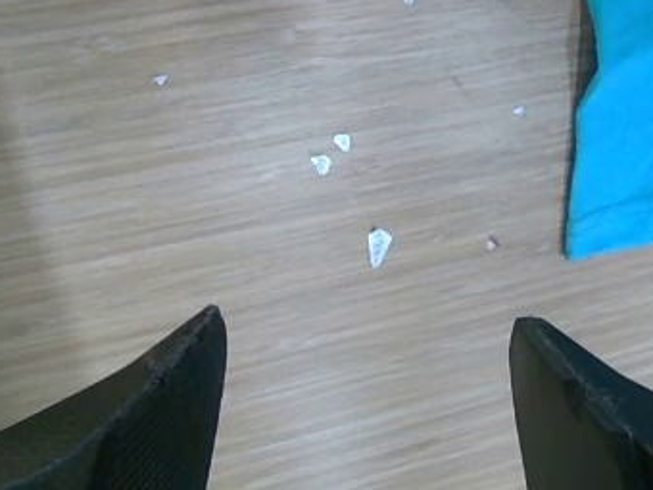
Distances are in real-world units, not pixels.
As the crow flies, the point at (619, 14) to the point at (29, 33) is 18.8 cm.
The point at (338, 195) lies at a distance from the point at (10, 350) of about 12.5 cm.
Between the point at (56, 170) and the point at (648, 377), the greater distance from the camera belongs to the point at (648, 377).
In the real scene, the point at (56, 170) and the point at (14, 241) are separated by 2.8 cm, point to point.
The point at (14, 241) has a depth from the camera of 24.8 cm.
